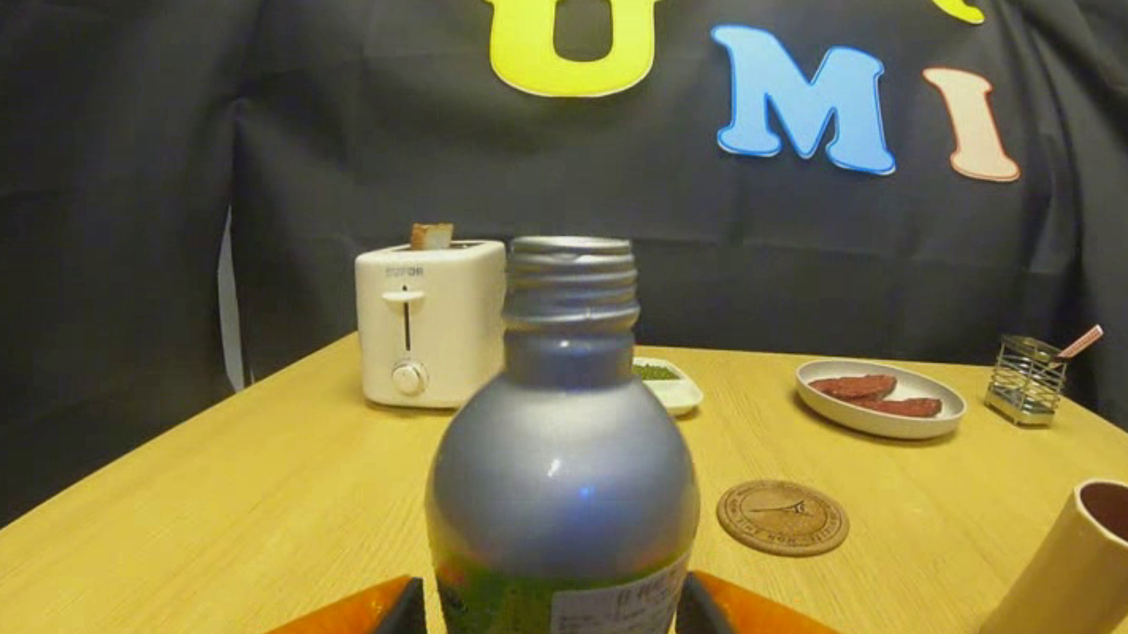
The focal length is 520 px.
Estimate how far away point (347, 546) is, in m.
0.26
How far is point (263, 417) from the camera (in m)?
0.43
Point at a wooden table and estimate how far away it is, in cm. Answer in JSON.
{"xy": [240, 520], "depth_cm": 27.5}
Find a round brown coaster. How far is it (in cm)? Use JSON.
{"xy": [781, 517], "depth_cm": 29.0}
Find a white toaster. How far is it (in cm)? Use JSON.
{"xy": [431, 324], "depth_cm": 44.3}
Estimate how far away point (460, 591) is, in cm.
10.4
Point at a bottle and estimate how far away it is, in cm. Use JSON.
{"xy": [560, 506], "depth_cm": 9.2}
